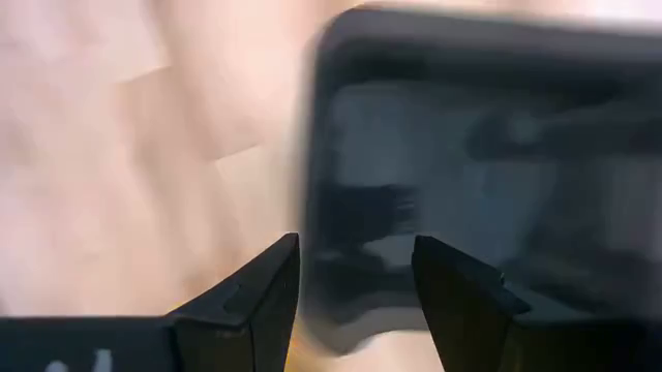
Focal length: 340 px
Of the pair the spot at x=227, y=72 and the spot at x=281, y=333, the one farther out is the spot at x=227, y=72.
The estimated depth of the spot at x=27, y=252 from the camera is 25.7 cm.
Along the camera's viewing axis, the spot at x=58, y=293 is 25.9 cm out.
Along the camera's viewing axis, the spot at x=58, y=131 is 25.3 cm out.
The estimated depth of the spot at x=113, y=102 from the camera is 25.2 cm.
